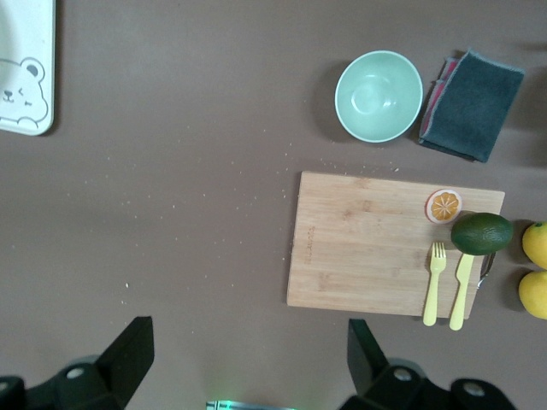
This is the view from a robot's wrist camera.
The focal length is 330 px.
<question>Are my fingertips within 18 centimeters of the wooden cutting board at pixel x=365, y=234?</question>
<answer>no</answer>
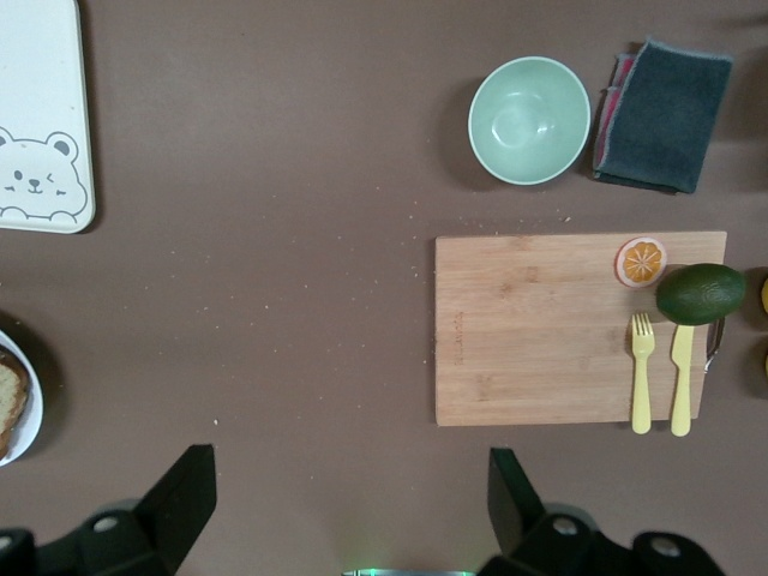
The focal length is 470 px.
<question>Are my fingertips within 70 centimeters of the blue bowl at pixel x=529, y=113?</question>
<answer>yes</answer>
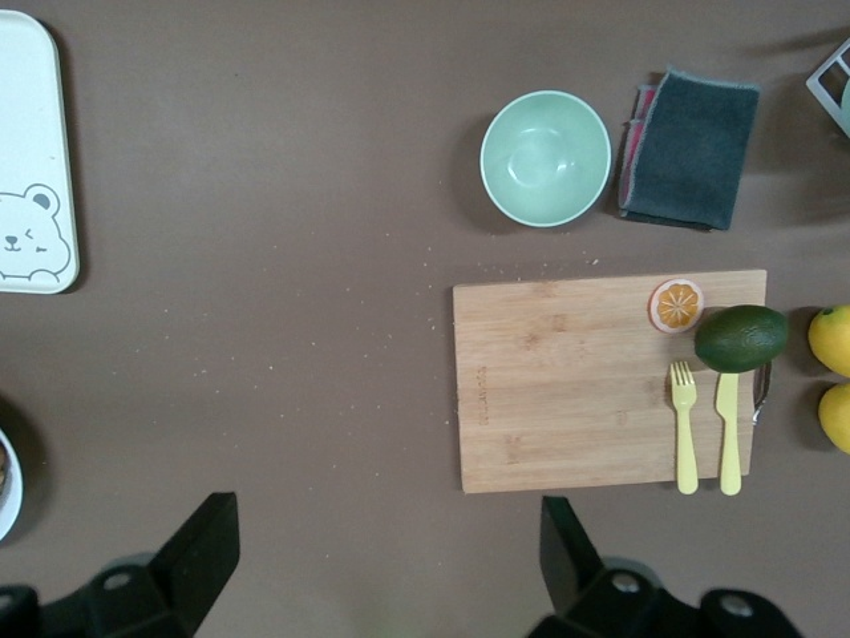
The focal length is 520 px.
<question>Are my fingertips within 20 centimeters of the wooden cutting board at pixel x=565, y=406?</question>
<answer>no</answer>
